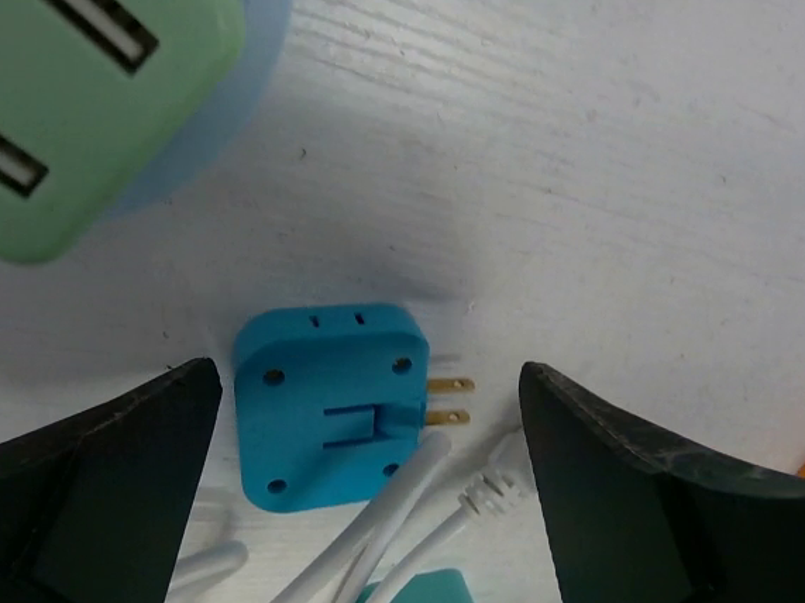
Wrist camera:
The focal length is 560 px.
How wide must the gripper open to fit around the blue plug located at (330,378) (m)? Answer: Close to 0.054 m.
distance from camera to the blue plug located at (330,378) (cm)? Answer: 15.4 cm.
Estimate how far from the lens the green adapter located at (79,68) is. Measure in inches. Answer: Roughly 2.2 in from the viewpoint.
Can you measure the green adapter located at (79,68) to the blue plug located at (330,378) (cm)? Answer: I get 10.9 cm.
